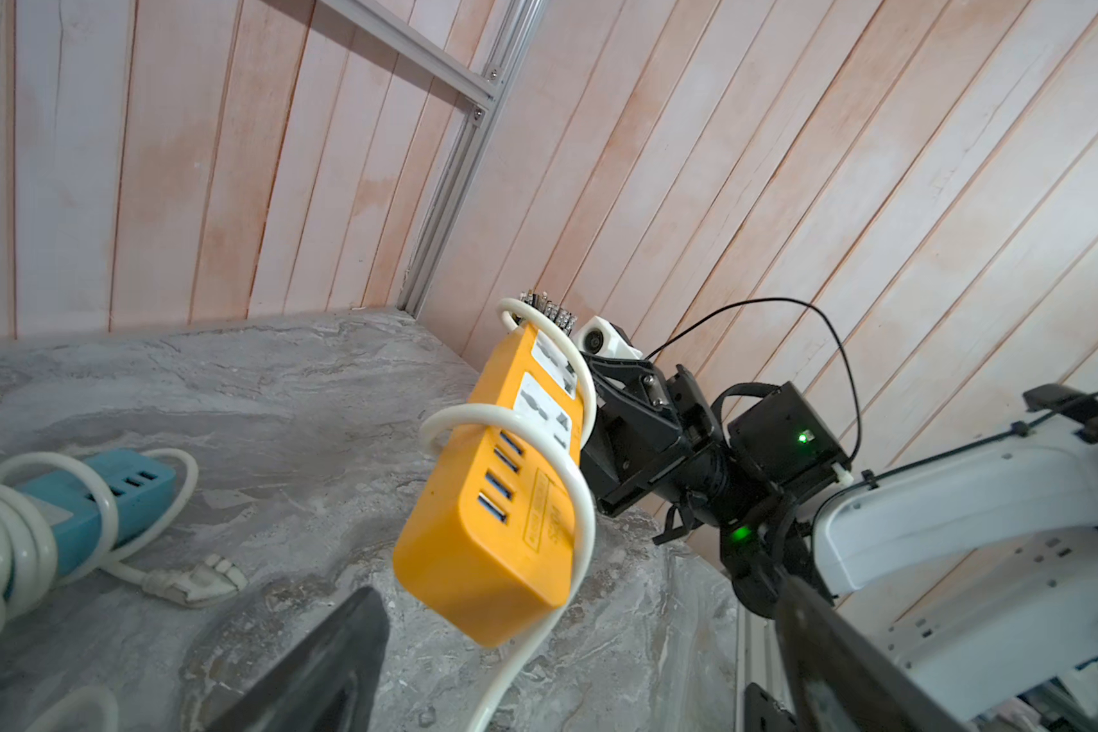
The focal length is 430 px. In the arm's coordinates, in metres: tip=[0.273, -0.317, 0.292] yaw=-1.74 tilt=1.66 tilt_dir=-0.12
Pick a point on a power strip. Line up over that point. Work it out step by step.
Power strip: pixel (502, 482)
Spot straight below the gripper: below the picture
Gap right in the picture ~ -0.022 m
Gap up in the picture ~ 0.037 m
Picture right, in the arm's axes = (cos(yaw), sin(yaw)) = (cos(-1.74), sin(-1.74)) = (-0.168, -0.986)
Picture up, in the arm's axes = (-sin(yaw), cos(yaw)) = (0.986, -0.168)
Move = gap right * picture right + gap up * picture up = -0.022 * (-0.168, -0.986) + 0.037 * (0.986, -0.168) = (0.040, 0.015) m
Target = tip + move = (0.273, -0.317) + (0.040, 0.015) = (0.313, -0.302) m
Distance to move = sqrt(0.040**2 + 0.015**2) = 0.043 m
Already lined up (within 0.02 m)? 0.043 >= 0.02, so no
